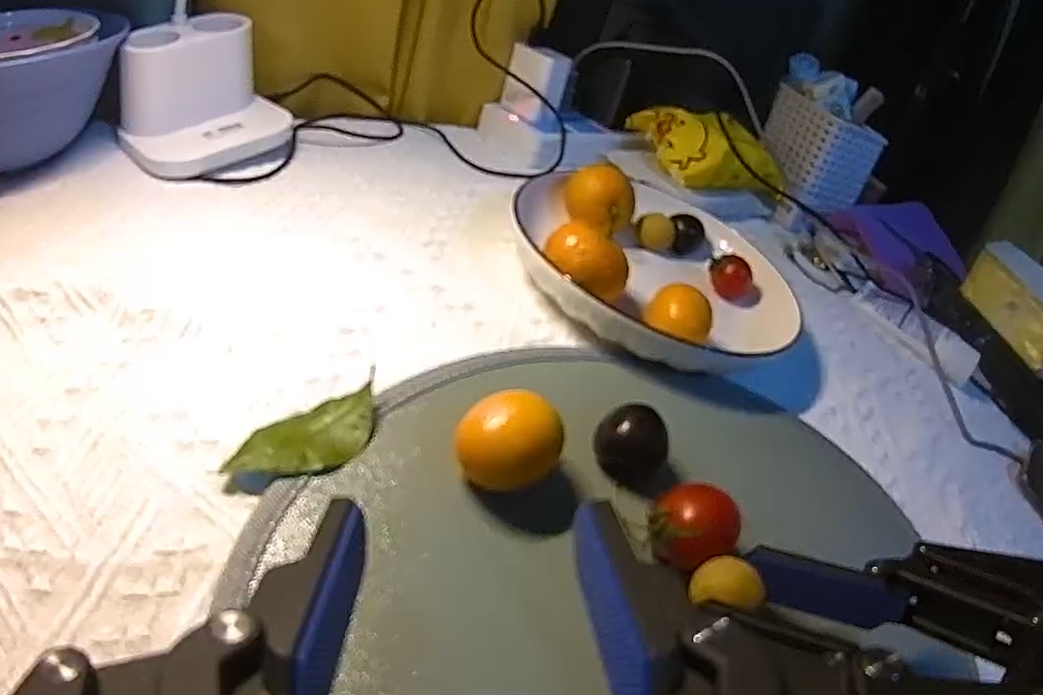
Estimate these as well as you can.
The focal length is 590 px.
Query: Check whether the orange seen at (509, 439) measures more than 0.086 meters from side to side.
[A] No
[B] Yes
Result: [A]
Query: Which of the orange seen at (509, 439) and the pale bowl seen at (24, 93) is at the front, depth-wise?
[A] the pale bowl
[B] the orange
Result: [B]
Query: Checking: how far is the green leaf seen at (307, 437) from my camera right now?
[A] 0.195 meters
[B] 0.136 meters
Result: [A]
